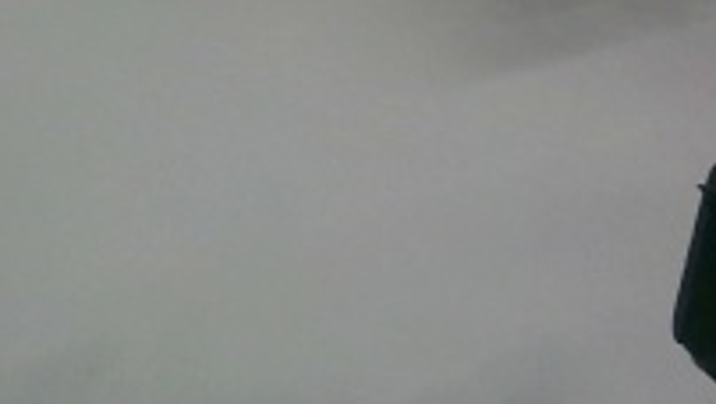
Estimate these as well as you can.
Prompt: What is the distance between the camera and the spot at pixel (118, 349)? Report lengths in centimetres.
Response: Measured from the camera, the spot at pixel (118, 349) is 17 cm away.

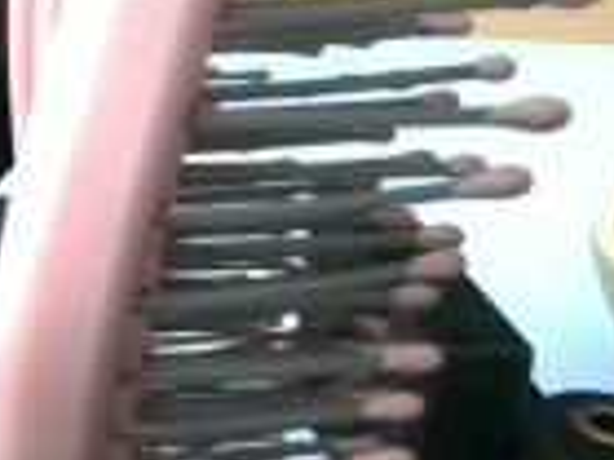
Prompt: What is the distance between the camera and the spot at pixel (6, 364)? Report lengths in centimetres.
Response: Measured from the camera, the spot at pixel (6, 364) is 6 cm away.

